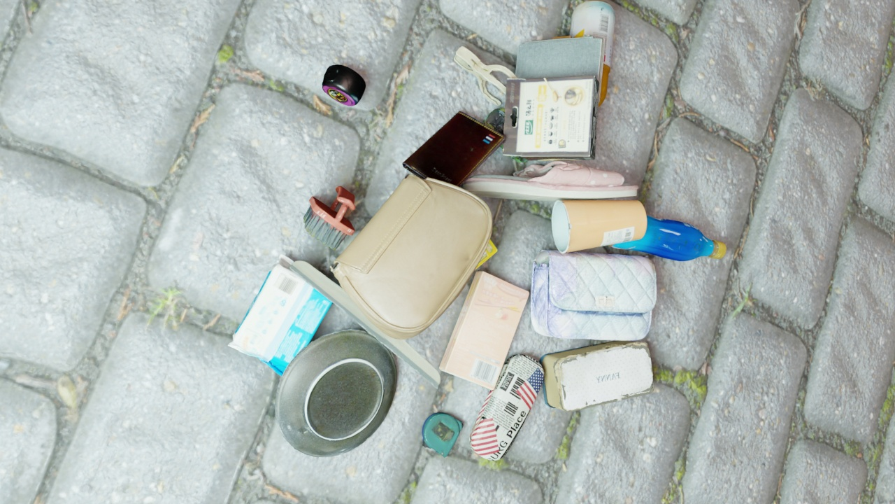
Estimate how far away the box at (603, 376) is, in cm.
99.3
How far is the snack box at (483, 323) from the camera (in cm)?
95.0
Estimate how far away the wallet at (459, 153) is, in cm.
92.0
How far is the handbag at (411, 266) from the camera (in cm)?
81.1
